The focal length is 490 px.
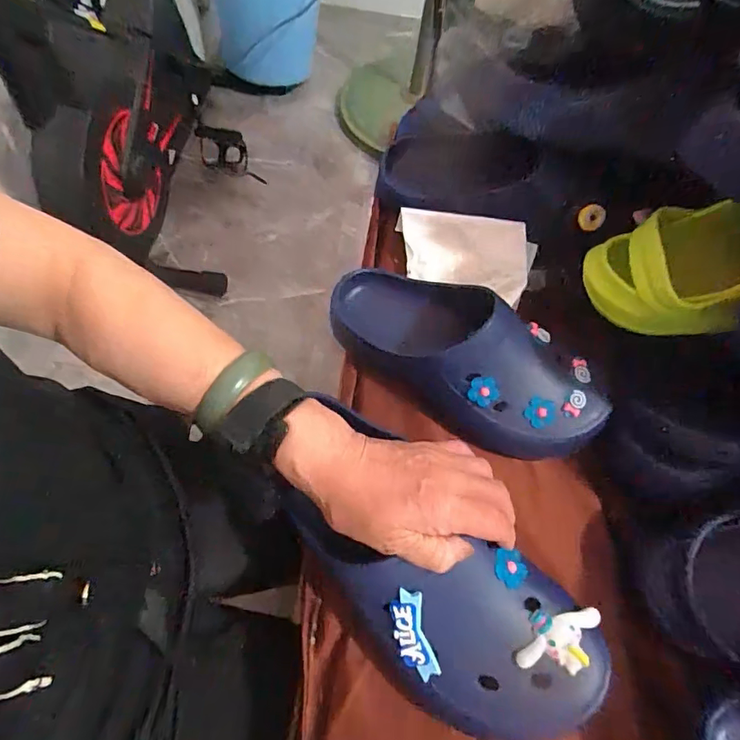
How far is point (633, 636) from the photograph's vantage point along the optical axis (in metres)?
0.36

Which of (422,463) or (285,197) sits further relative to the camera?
(285,197)

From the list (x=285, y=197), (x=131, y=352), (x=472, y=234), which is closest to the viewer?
(x=131, y=352)

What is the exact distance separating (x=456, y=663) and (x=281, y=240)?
3.854 feet

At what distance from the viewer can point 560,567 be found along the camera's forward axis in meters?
0.40

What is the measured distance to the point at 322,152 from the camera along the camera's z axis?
1.45 meters

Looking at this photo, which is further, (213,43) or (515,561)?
(213,43)

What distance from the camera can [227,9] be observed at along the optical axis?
128.3 cm

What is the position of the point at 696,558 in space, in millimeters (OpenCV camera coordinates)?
(237, 136, 361)

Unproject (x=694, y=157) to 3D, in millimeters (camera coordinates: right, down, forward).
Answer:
(254, -166, 380)

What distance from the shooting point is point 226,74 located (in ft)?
4.60

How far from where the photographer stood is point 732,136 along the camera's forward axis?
35.7 cm

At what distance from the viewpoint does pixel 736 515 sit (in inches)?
13.82

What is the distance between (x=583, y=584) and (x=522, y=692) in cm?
10.7

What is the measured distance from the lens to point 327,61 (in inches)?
61.68

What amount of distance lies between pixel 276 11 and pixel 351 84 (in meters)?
0.32

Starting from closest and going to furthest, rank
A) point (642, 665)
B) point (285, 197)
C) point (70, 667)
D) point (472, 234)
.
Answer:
point (70, 667), point (642, 665), point (472, 234), point (285, 197)

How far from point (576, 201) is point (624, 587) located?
330 millimetres

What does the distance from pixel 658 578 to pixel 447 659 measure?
0.570 feet

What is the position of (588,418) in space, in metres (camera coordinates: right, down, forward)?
(0.179, 0.039, 0.402)

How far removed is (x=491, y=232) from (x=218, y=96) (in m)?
1.31

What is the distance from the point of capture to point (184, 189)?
1.29 meters

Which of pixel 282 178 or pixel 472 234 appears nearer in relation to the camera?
pixel 472 234
